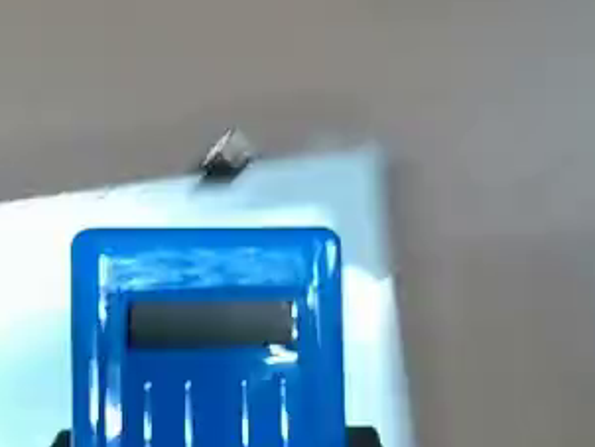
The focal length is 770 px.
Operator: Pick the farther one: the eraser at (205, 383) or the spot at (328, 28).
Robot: The spot at (328, 28).
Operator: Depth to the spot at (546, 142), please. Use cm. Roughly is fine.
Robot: 28cm.
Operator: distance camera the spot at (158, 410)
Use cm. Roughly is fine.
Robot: 13cm.
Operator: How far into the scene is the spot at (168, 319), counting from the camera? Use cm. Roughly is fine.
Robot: 13cm.
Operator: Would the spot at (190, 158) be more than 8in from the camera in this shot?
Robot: Yep.
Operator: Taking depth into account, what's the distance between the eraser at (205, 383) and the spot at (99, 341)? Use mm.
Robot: 19mm.
